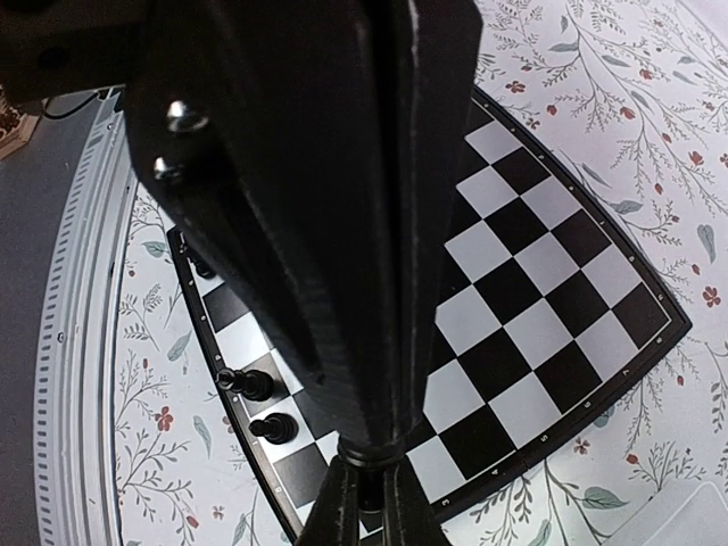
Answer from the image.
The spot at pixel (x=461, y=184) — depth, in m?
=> 0.252
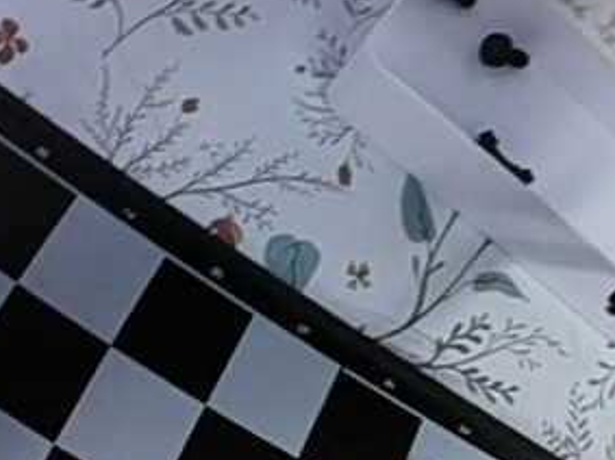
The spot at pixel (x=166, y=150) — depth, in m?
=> 0.243
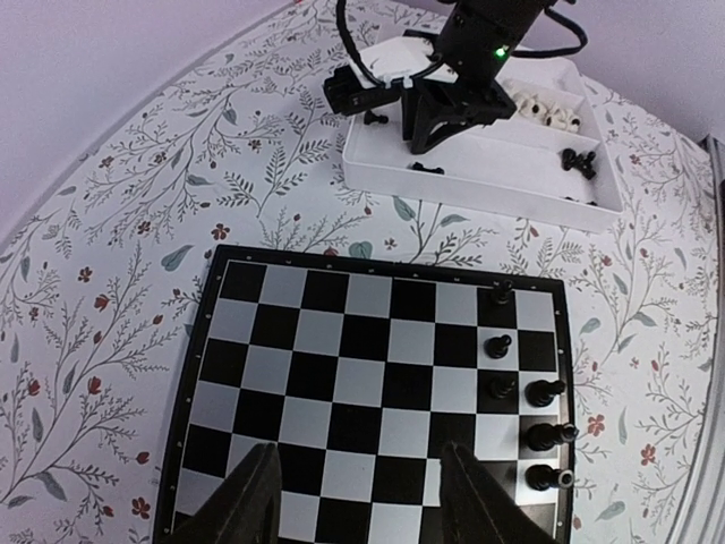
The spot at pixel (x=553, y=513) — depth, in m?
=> 0.202
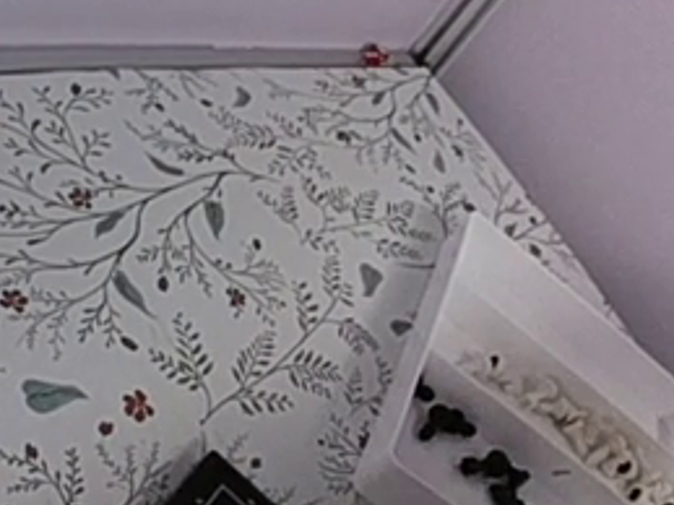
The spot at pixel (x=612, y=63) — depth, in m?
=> 0.801
